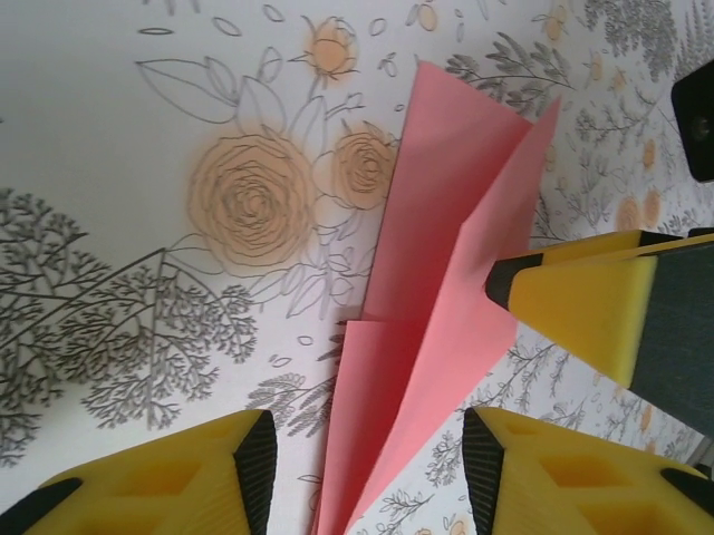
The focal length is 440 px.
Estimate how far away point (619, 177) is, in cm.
27.2
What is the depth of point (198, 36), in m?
0.113
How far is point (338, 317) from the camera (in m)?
0.149
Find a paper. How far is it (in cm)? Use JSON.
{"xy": [470, 166], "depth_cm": 18.2}
